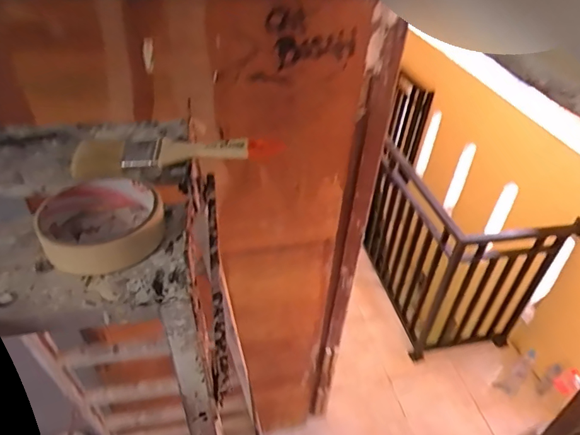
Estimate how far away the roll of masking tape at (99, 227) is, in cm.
32.5
